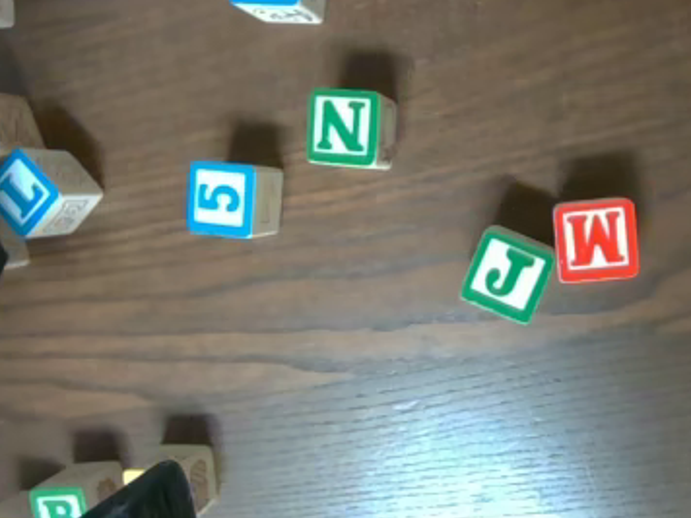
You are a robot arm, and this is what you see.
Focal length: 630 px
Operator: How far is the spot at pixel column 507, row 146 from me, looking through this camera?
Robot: about 0.266 metres
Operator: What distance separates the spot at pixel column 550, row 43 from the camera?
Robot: about 0.256 metres
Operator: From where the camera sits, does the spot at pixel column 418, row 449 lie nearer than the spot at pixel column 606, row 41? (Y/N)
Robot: N
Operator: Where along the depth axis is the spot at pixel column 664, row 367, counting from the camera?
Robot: about 0.255 metres
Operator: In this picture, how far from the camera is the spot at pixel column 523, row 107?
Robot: about 0.263 metres
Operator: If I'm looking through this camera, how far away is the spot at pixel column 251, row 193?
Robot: about 0.273 metres
